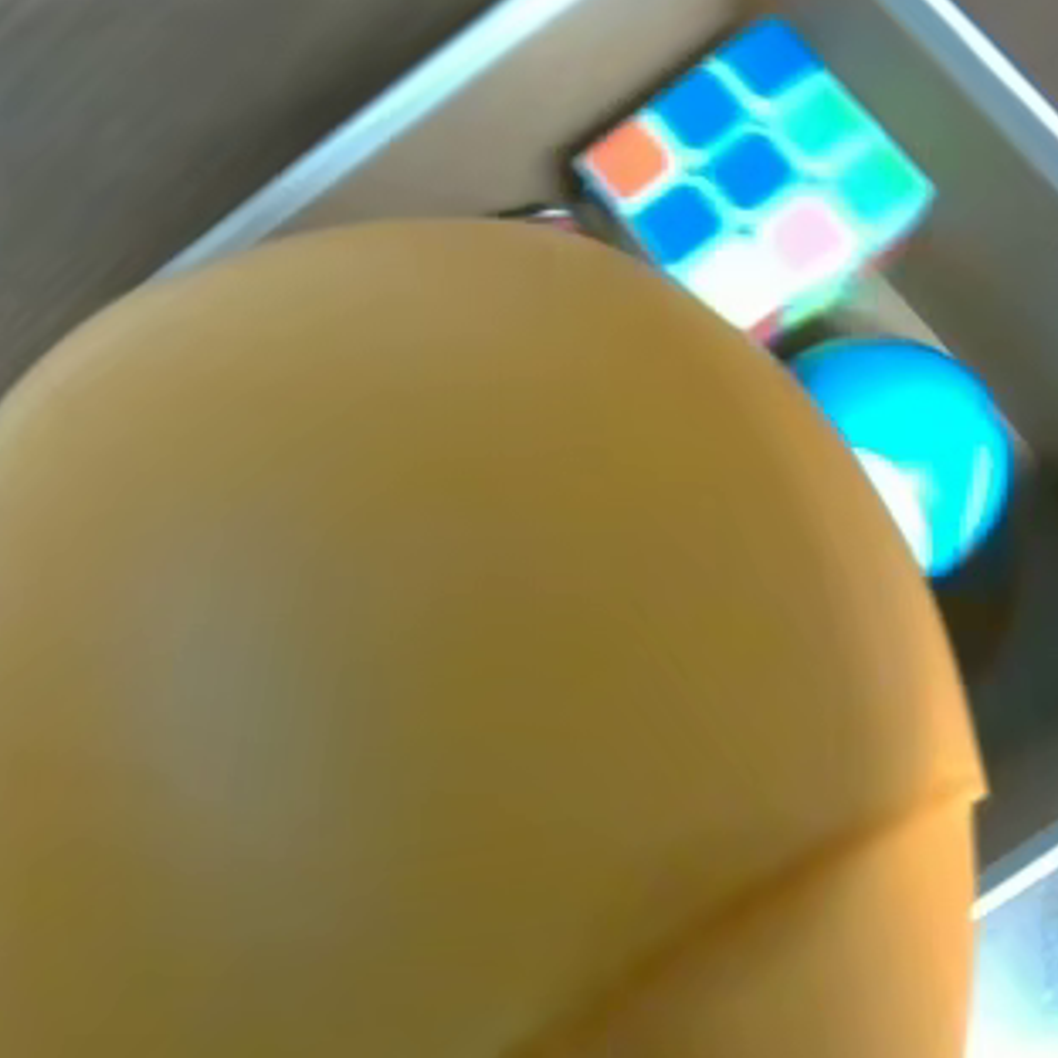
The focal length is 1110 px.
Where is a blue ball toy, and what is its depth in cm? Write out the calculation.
Pixel: (913, 415)
Edge pixels: (864, 341), (988, 532)
Span in the image = sqrt((988 - 864)**2 + (532 - 341)**2) = 228 px
True span ~ 5.2 cm
Distance = focal length * true span / span in the image = 1110 * 5.2 / 228 = 25.3 cm
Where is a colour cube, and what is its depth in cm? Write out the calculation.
Pixel: (764, 191)
Edge pixels: (668, 85), (847, 284)
Span in the image = sqrt((847 - 668)**2 + (284 - 85)**2) = 268 px
True span ~ 6.1 cm
Distance = focal length * true span / span in the image = 1110 * 6.1 / 268 = 25.3 cm
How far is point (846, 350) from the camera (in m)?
0.26
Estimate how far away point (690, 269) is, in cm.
24.6
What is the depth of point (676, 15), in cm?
24.8
